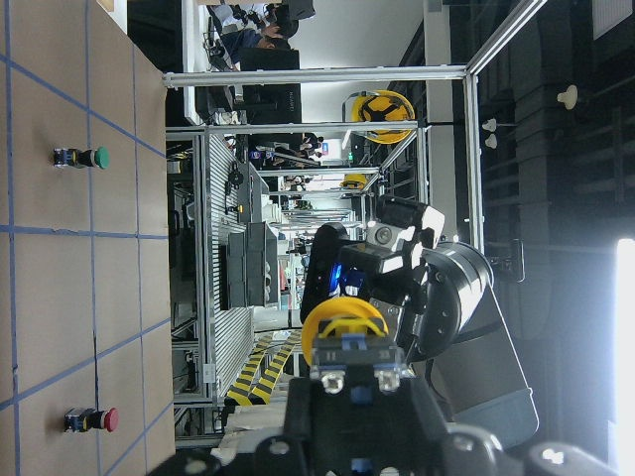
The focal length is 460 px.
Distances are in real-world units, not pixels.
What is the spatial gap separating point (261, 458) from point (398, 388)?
0.053 meters

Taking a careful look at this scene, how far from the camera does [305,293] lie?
0.378 meters

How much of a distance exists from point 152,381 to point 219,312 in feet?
2.361

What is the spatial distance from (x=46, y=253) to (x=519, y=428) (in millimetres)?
710

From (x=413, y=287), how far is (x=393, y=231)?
45 mm

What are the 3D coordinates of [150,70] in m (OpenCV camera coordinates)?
(-0.456, -0.454, 1.234)

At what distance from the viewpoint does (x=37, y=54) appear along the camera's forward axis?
2.361 ft

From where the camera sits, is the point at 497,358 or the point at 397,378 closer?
the point at 397,378

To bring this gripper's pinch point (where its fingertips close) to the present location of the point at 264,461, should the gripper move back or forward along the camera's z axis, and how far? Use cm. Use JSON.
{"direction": "back", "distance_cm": 5.3}

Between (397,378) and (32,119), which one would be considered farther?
(32,119)

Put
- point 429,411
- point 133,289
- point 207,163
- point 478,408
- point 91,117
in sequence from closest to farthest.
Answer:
point 429,411 → point 478,408 → point 91,117 → point 133,289 → point 207,163

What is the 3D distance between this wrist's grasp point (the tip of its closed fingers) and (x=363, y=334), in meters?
0.027

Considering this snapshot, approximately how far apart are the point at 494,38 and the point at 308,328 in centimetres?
113.5

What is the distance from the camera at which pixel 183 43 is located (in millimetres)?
1803

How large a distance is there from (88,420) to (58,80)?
57.8 centimetres

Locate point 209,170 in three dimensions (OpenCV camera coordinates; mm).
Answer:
(-444, -281, 1850)

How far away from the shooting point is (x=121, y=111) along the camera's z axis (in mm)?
1042

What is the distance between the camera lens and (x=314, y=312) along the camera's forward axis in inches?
7.88

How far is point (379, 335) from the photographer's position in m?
0.177

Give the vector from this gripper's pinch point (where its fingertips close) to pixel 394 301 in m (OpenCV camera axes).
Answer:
(0.029, -0.022, 0.100)

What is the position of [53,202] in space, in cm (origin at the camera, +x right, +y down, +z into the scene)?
(-44.0, -6.1, 75.7)

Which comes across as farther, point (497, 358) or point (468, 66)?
point (468, 66)

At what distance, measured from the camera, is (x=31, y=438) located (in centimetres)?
67.9

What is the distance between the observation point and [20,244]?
0.668 m

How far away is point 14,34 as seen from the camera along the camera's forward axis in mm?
665

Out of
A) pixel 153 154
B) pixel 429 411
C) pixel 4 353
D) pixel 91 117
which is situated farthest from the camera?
pixel 153 154

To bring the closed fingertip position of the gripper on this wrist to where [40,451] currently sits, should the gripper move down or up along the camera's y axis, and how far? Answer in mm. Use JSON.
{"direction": "down", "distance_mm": 267}
